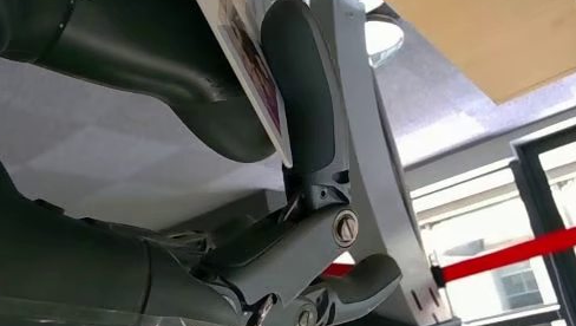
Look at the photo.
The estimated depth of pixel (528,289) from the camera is 10.6 feet.
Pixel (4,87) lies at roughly 5.5 feet from the camera.
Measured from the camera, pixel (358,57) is 4.5 feet away.
